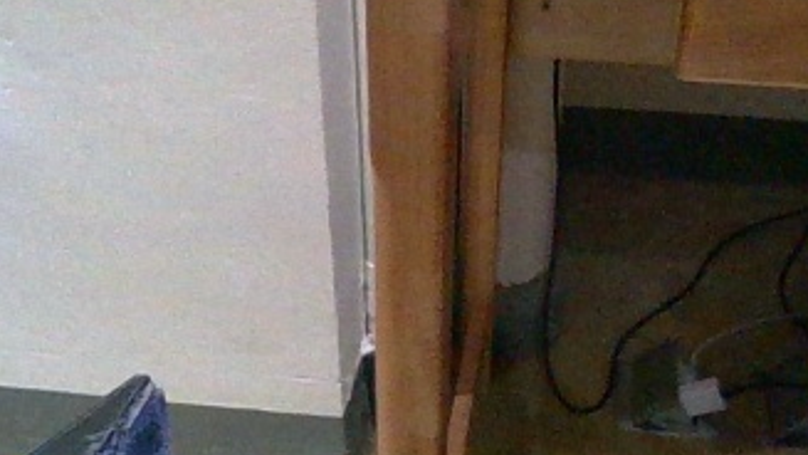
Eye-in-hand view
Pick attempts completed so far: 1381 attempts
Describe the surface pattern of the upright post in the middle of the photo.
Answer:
It has a smooth wooden look with faint vertical grain.
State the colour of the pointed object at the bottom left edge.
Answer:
dark blue
Tell me the gap between the fingertips and the desk leg at 413,300.
Answer:
Approx. 41.5 cm.
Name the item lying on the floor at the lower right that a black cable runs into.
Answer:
a white plug or adapter
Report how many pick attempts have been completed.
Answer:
1381 attempts
